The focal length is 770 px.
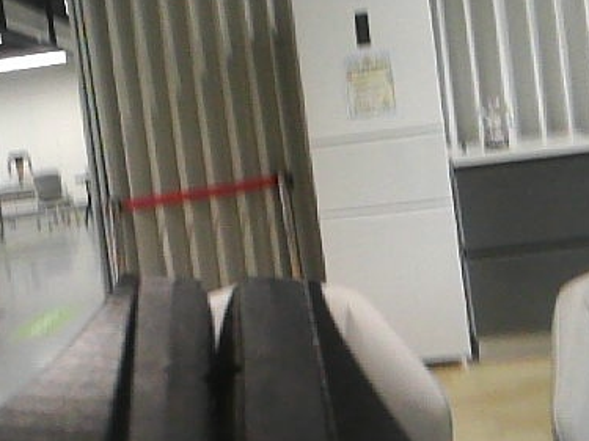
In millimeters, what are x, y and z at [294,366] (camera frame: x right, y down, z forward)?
(0, 17, 93)

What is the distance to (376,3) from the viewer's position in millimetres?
3105

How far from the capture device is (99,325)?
0.096 metres

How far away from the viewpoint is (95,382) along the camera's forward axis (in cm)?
8.4

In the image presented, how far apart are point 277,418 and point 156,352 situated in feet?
0.064

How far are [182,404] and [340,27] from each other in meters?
3.151

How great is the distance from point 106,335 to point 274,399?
23mm

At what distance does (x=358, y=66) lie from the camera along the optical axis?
3.150m

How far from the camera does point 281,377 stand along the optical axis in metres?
0.091

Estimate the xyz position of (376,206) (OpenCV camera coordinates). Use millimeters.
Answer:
(337, -61, 3254)

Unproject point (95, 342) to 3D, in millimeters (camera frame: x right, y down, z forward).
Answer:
(-24, 15, 92)

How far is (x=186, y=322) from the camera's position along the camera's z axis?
10.3cm

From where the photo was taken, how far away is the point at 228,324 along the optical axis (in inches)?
4.15

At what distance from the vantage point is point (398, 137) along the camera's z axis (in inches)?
125.93

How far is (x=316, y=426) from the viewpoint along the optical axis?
0.083 meters
